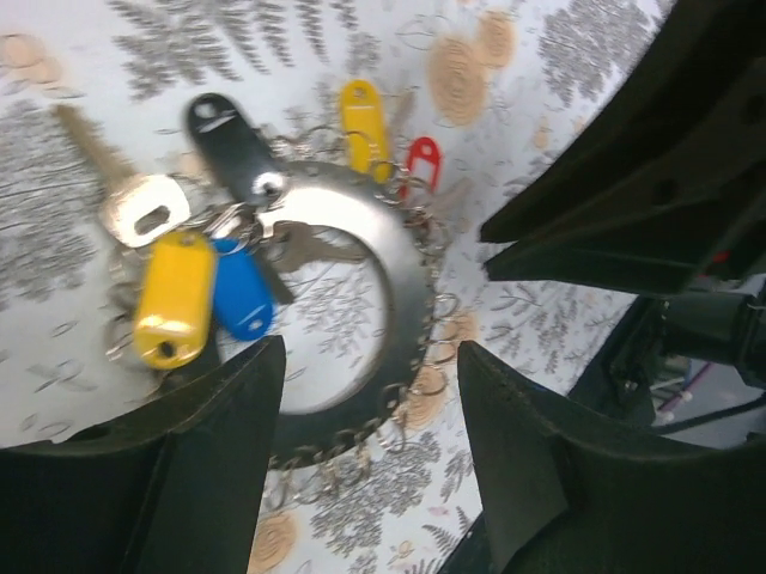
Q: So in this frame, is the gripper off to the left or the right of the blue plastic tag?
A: right
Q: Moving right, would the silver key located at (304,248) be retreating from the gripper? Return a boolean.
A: false
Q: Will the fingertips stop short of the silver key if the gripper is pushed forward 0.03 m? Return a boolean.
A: true
